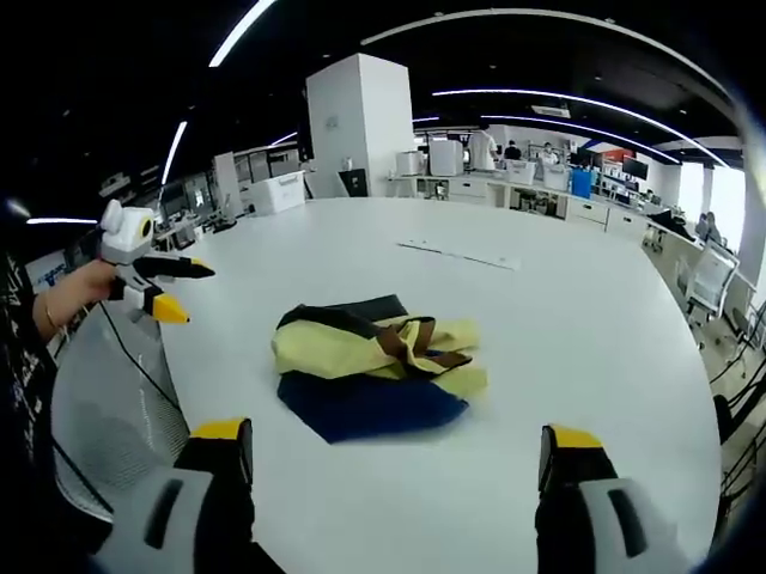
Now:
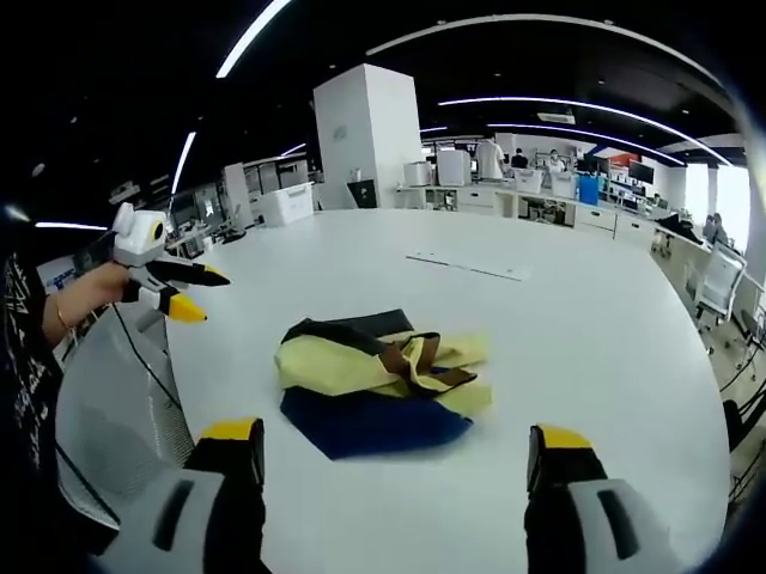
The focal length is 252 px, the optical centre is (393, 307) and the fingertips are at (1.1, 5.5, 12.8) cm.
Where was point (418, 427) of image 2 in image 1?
[414, 409]
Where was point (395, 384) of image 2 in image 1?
[392, 366]
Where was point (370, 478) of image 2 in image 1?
[367, 462]
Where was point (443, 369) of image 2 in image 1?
[438, 353]
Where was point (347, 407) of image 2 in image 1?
[344, 389]
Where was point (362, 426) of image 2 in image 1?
[359, 408]
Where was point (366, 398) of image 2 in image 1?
[363, 381]
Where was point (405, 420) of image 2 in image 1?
[401, 402]
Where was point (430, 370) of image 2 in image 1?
[425, 353]
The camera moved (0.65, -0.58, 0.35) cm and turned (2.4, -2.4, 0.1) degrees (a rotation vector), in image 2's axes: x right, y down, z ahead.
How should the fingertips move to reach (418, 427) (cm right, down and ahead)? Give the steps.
Match in image 1: (414, 409)
Lens distortion: small
Corrected for the turn = (414, 409) rotated by (-2.4, 2.4, -0.1) degrees = (425, 422)
Shift in x = 425 - 418 = 7 px, too small to triangulate
Estimated depth ≈ 20.2 cm
Right of the camera ≈ 2.2 cm
Down from the camera ≈ 10.5 cm
From the fingertips = (right, down, depth) - fingertips = (2.2, 10.5, 20.2) - (1.1, 5.5, 12.8) = (1.1, 5.0, 7.4) cm
If I closed now, would that point be between the fingertips? no
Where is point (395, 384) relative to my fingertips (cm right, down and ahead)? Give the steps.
Match in image 1: (392, 366)
Lens distortion: small
Corrected for the turn = (392, 366) rotated by (-2.4, 2.4, -0.1) degrees = (403, 377)
Shift in x = 403 - 395 = 8 px, too small to triangulate
Estimated depth ≈ 23.7 cm
Right of the camera ≈ 0.2 cm
Down from the camera ≈ 7.5 cm
From the fingertips = (right, down, depth) - fingertips = (0.2, 7.5, 23.7) - (1.1, 5.5, 12.8) = (-0.9, 2.0, 10.9) cm
If I closed now, would that point be between the fingertips? no
